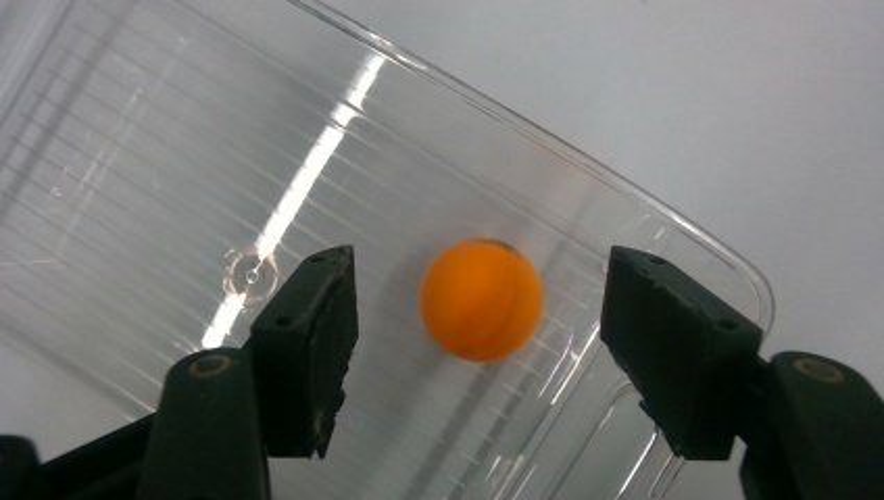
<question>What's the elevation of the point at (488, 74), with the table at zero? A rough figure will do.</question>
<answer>0 cm.</answer>
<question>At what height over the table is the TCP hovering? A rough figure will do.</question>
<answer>7 cm.</answer>
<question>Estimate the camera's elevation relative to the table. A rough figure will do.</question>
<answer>18 cm.</answer>
